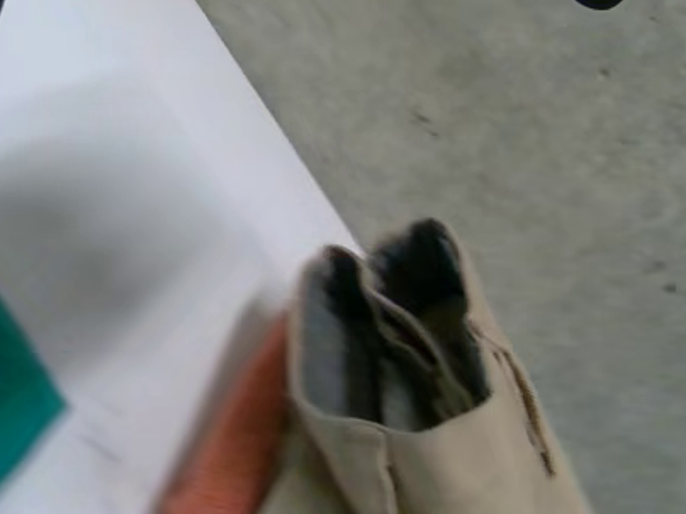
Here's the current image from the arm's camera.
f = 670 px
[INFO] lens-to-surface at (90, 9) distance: 15.1 inches
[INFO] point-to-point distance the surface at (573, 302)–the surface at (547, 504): 17.2 inches
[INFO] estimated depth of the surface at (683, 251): 22.4 inches
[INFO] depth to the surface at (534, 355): 24.7 inches
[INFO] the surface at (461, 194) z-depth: 23.0 inches
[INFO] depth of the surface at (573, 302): 23.7 inches
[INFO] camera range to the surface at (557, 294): 23.7 inches
